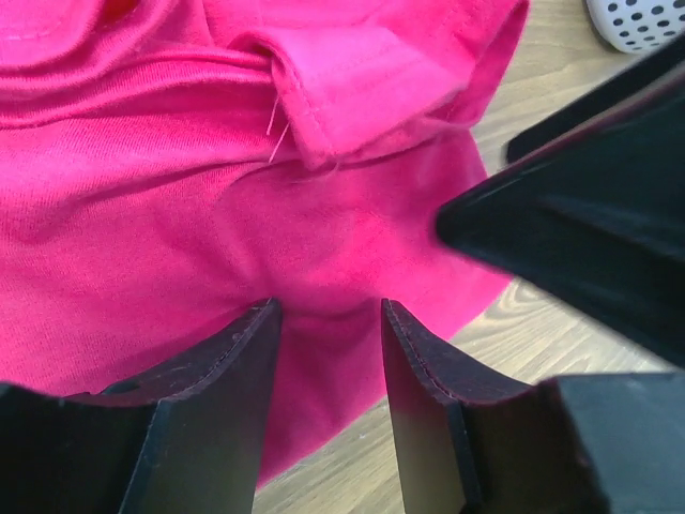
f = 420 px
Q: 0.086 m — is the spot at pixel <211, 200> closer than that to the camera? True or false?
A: false
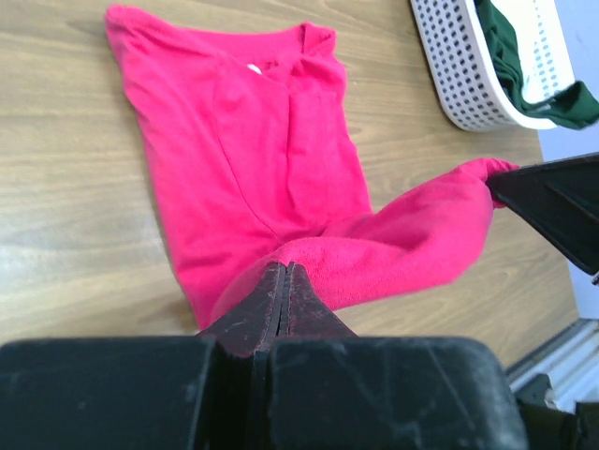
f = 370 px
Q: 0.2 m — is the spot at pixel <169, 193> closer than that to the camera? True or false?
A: false
